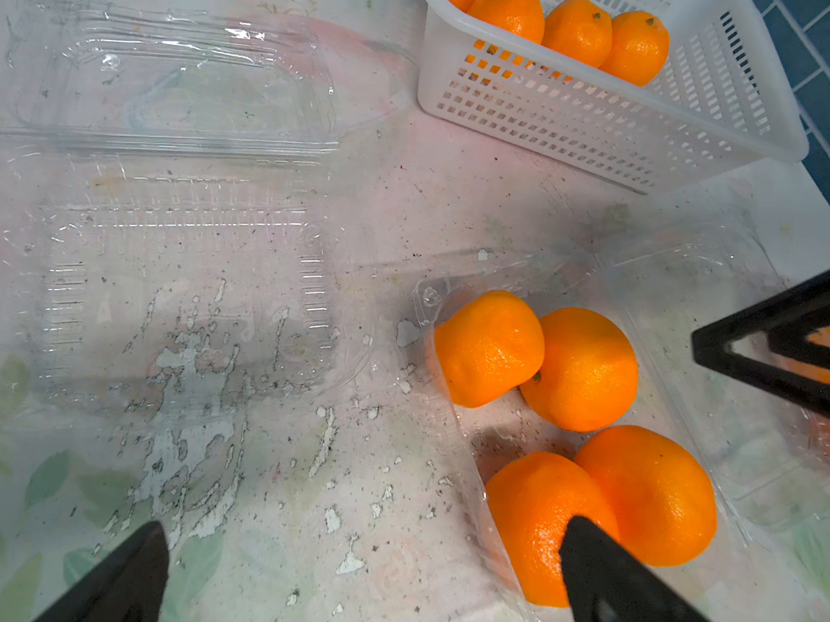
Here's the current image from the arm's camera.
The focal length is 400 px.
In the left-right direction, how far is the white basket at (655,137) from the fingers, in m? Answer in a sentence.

The left/right gap between the gripper fingers and the white basket at (655,137) measures 0.253 meters right.

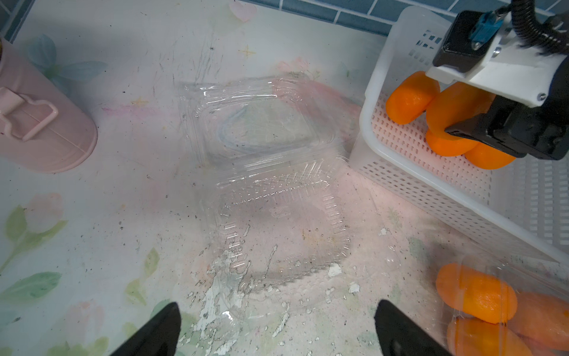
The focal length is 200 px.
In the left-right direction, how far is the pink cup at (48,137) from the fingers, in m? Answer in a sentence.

The left/right gap between the gripper fingers and the pink cup at (48,137) measures 0.247 meters left.

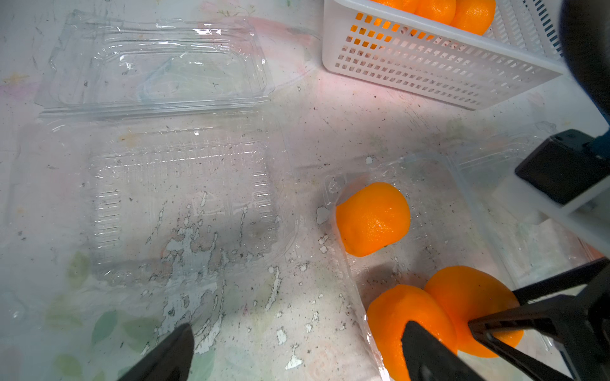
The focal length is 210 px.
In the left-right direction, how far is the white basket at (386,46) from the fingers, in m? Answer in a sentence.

The left/right gap between the gripper fingers and the white basket at (386,46) measures 0.110 meters right.

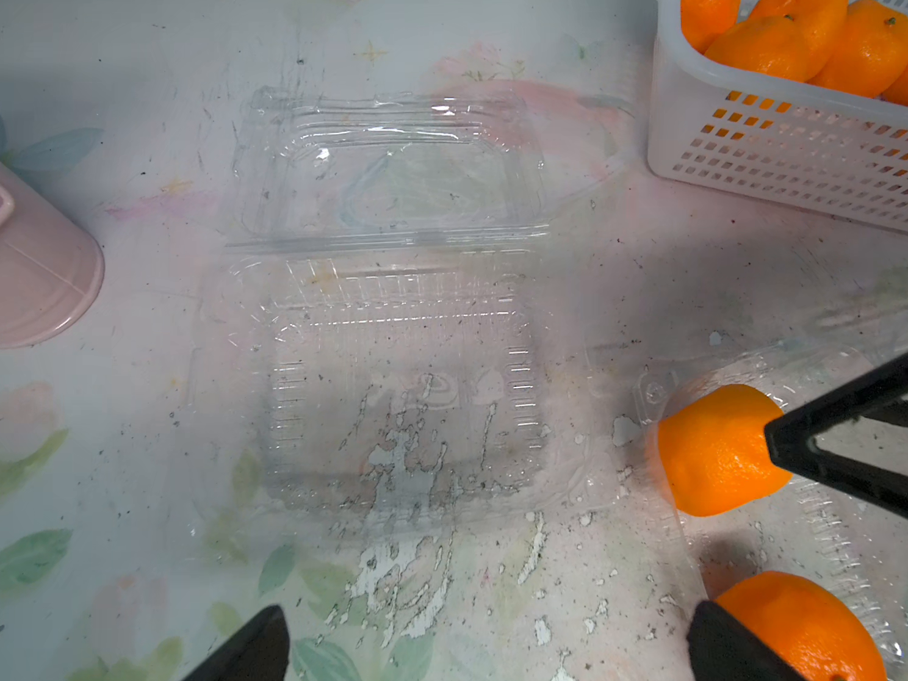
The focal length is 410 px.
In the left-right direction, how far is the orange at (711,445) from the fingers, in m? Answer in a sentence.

The left/right gap between the gripper fingers and the orange at (711,445) measures 0.113 meters right.

